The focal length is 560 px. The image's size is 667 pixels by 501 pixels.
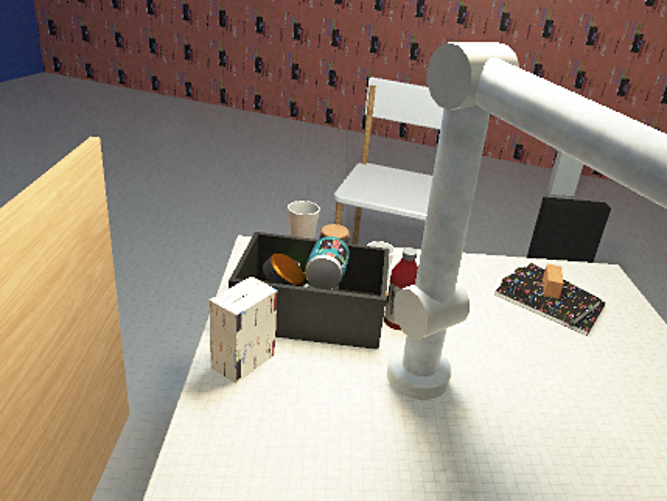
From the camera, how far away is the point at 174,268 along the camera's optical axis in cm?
252.5

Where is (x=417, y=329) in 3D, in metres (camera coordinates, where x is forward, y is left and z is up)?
(0.951, -0.143, -0.133)

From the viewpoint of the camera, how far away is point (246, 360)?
1025mm

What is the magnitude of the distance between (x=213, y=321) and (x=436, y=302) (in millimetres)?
382

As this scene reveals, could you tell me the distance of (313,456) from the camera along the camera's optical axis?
2.960ft

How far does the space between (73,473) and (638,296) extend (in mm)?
1447

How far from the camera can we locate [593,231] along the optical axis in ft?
7.781

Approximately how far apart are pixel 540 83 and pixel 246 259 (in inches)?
27.40

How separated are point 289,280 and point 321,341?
0.447 ft

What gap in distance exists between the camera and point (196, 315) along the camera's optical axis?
2255 mm

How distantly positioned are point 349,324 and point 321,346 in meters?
0.073

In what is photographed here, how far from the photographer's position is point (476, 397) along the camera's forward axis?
1031mm

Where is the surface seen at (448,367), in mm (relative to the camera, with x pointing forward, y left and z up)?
(1044, -215, -219)

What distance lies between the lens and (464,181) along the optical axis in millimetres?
829

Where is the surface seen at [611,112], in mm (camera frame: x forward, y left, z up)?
(612, -322, 159)

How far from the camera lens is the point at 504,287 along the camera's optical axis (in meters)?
1.338

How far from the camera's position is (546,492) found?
0.863 meters
